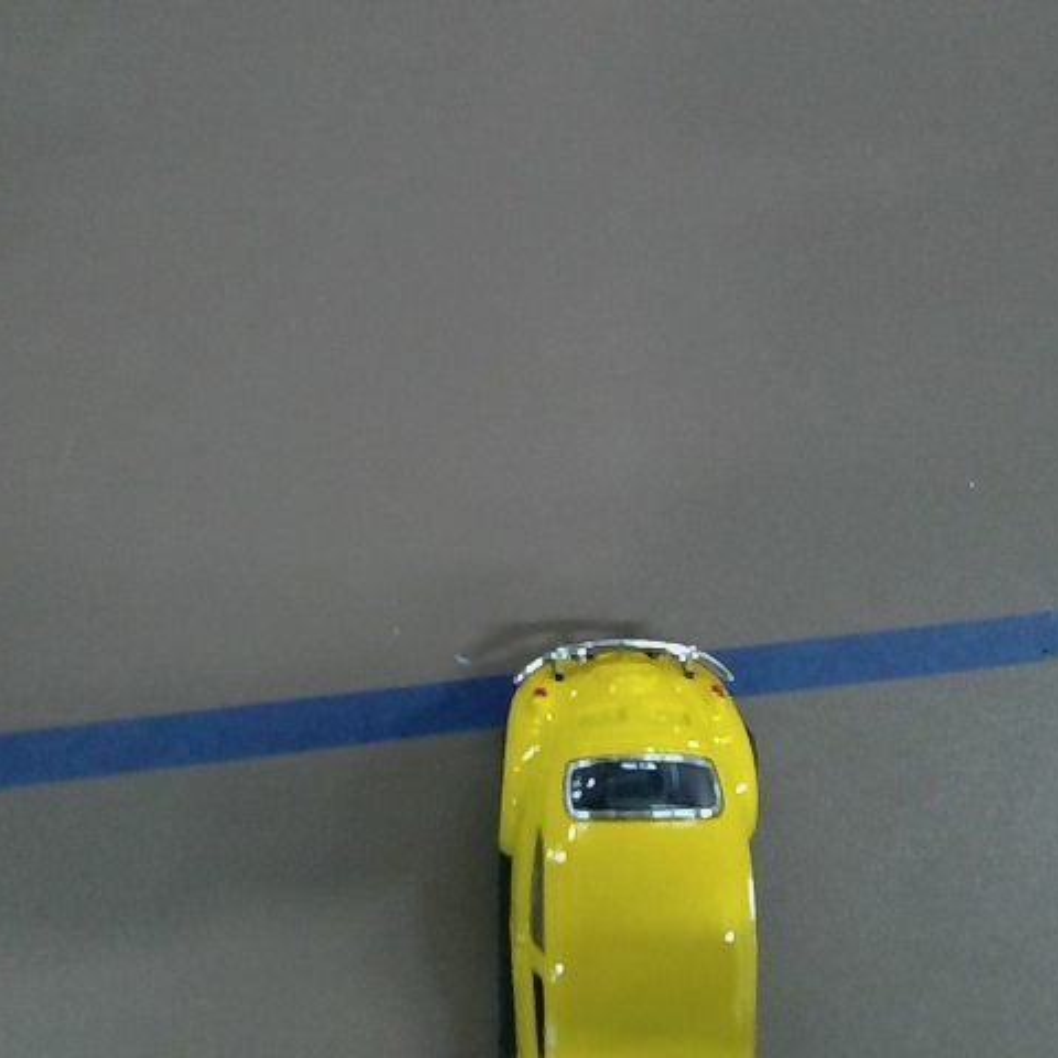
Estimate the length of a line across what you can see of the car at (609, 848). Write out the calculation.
True span ≈ 4.3 cm
Edges: (499, 848), (750, 848)
Apparent span = 750 - 499 = 251 px
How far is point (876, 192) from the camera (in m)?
0.211
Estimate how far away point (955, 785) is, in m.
0.204
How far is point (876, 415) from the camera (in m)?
0.209
